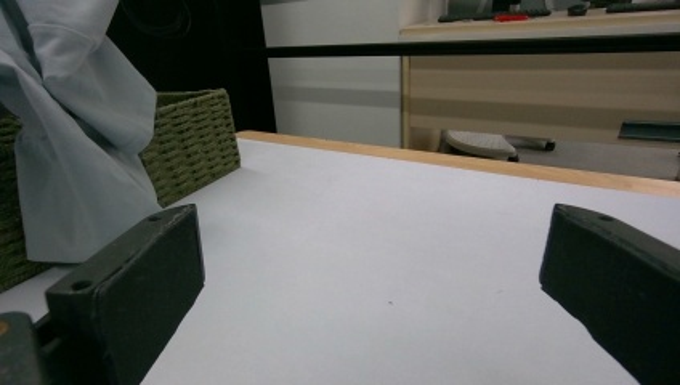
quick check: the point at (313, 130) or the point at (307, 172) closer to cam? point at (307, 172)
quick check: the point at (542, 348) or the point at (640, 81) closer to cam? point at (542, 348)
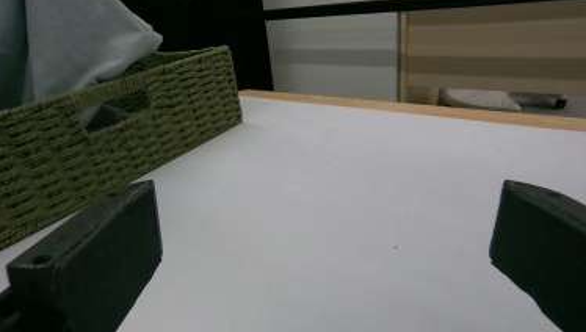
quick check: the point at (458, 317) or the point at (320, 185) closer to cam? point at (458, 317)
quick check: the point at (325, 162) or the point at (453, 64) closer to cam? point at (325, 162)
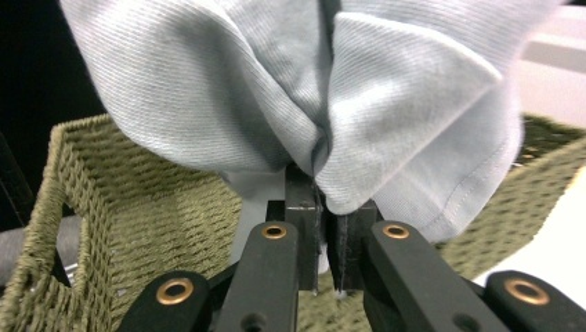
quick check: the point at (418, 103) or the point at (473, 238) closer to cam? point at (418, 103)
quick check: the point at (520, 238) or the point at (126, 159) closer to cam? point at (520, 238)
